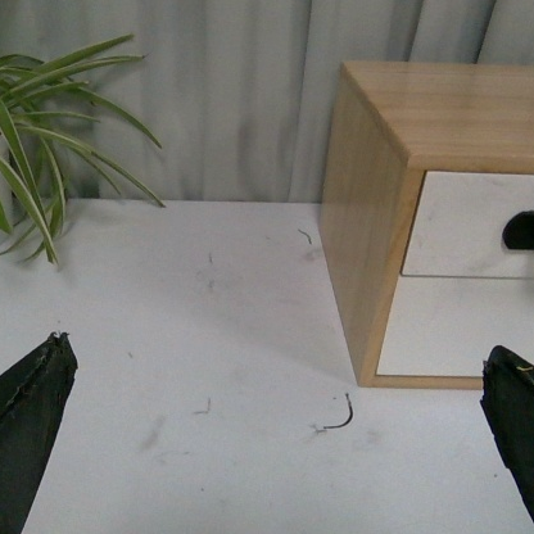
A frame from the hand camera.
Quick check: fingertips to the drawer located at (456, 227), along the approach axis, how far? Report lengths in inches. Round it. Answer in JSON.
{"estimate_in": 9}
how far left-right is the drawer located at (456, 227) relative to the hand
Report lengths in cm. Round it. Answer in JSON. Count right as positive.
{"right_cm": 15}
